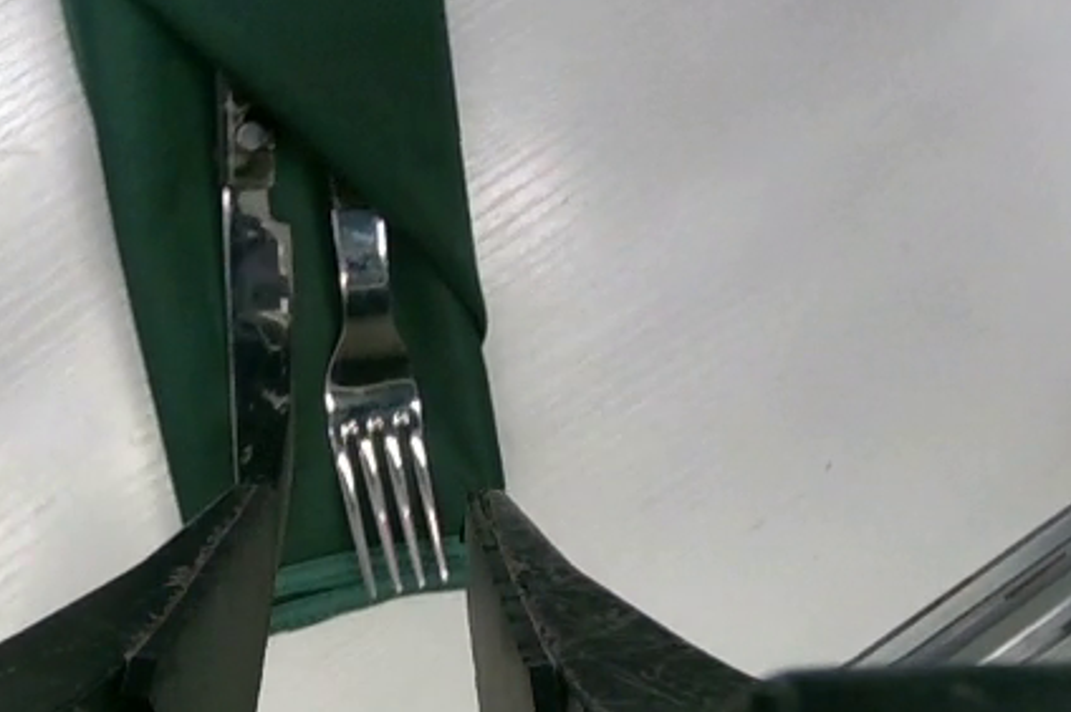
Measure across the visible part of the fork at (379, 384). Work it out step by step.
True size ~ 2.2 cm
Edges: (327, 393), (411, 379)
Apparent size = sqrt((411 - 327)**2 + (393 - 379)**2) = 85 px
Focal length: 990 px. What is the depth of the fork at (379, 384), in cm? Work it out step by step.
Depth = focal length * true size / apparent size = 990 * 2.2 / 85 = 25.6 cm
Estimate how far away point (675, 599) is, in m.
0.317
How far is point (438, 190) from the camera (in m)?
0.230
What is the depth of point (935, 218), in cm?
29.6
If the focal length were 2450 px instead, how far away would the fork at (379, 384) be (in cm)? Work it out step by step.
Depth = focal length * true size / apparent size = 2450 * 2.2 / 85 = 63.4 cm
